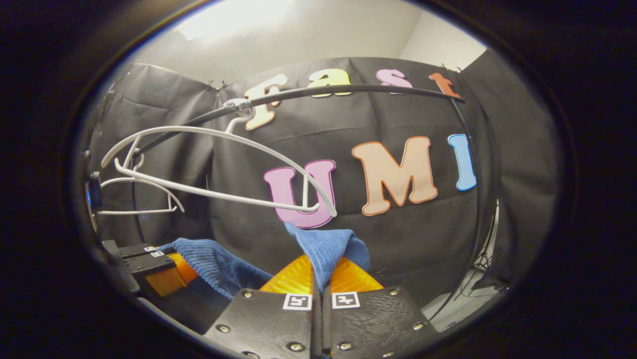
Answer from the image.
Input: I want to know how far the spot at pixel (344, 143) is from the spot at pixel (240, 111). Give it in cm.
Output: approx 44.5 cm
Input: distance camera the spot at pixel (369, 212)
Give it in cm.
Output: The depth is 57.4 cm.
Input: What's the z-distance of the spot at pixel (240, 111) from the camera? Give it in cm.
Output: About 22.8 cm from the camera.
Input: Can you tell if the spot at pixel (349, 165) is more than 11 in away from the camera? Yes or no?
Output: Yes.
